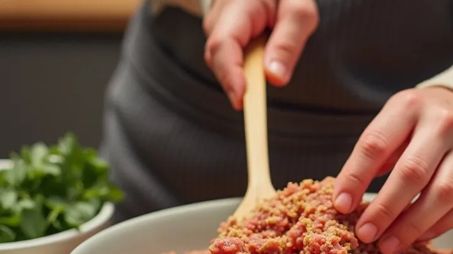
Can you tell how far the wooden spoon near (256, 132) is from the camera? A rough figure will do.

1.05 m

